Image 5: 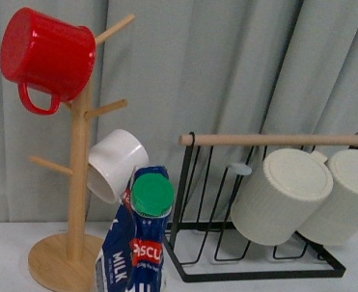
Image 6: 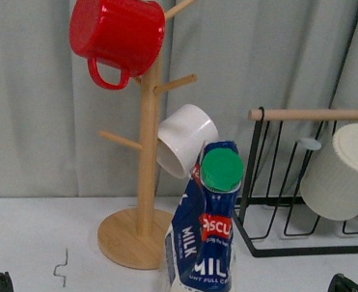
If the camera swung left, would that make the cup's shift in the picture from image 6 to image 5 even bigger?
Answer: no
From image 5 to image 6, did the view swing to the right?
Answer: no
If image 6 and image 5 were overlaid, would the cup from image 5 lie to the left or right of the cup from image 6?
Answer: left
